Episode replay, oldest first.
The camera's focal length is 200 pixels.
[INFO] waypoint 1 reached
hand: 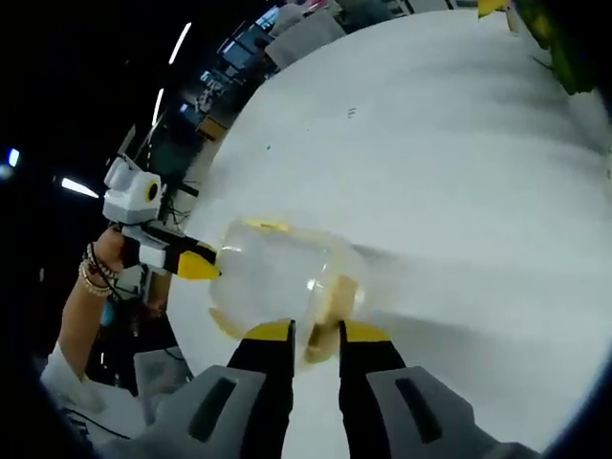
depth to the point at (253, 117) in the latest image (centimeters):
63.8
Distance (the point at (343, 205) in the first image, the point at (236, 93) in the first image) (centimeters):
573.3
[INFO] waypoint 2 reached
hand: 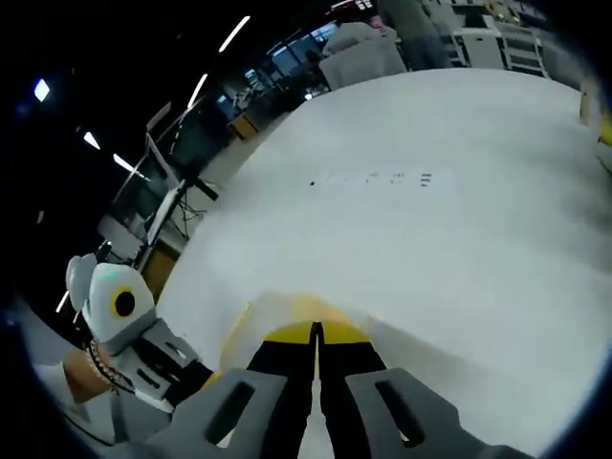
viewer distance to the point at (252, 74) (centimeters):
397.7
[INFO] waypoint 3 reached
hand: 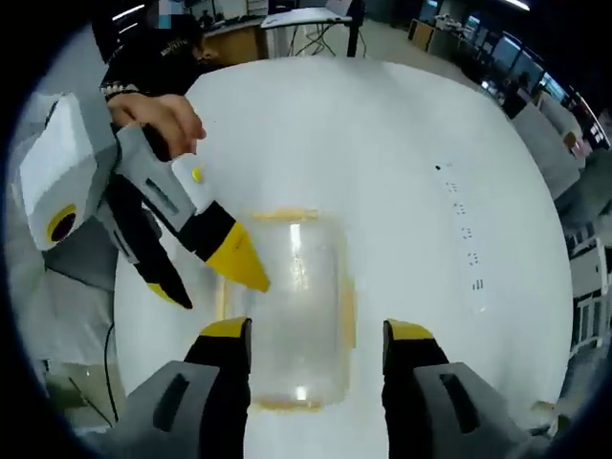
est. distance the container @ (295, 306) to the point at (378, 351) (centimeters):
11.6
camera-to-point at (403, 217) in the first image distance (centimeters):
18.3
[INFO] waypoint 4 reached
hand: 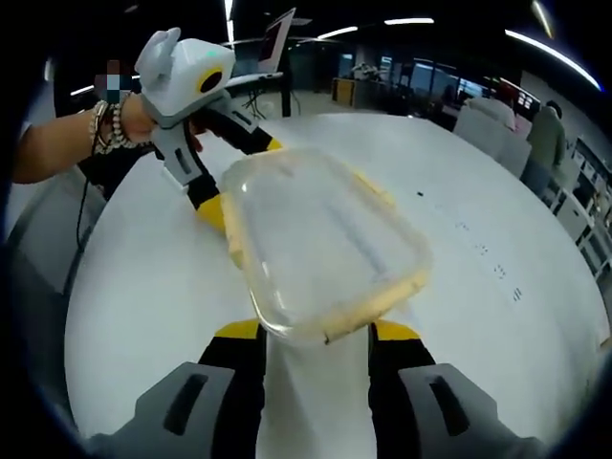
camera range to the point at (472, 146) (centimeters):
58.6
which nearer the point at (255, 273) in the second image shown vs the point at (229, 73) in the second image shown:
point at (255, 273) in the second image shown
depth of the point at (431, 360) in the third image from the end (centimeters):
13.2
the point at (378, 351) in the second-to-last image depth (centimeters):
20.5
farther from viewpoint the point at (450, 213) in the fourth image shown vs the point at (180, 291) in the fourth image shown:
point at (450, 213) in the fourth image shown
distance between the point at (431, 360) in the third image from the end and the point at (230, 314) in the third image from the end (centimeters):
30.7
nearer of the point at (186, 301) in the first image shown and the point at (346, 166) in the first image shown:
point at (346, 166) in the first image shown
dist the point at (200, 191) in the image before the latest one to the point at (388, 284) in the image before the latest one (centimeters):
22.5
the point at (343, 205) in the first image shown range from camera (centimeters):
23.5
